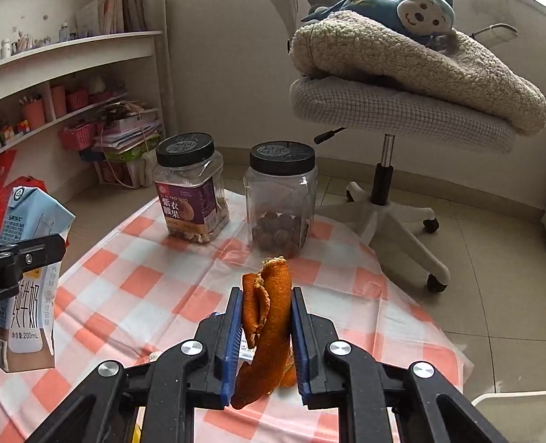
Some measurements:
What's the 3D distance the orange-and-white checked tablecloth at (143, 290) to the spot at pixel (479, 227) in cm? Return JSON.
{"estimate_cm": 122.5}
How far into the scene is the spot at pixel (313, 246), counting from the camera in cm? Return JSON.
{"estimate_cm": 45.2}
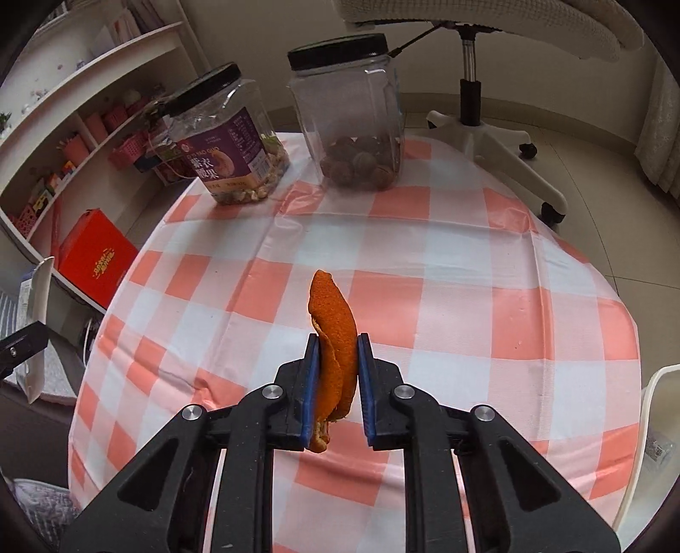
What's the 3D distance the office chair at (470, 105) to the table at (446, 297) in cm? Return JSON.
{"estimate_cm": 53.3}
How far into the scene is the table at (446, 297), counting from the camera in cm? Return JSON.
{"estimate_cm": 18.3}
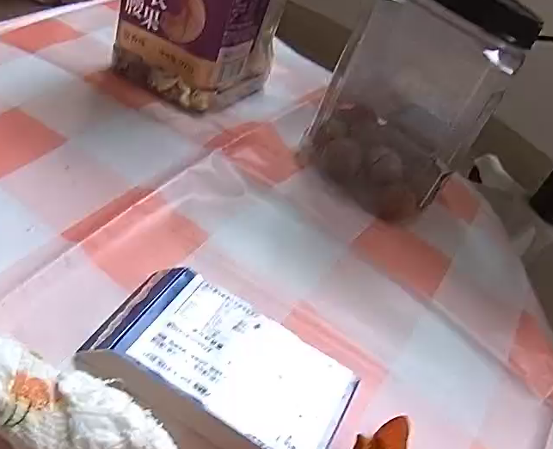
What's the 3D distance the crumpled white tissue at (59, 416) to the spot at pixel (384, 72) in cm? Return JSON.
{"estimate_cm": 24.9}
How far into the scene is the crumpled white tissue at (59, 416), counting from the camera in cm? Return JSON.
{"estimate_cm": 15.6}
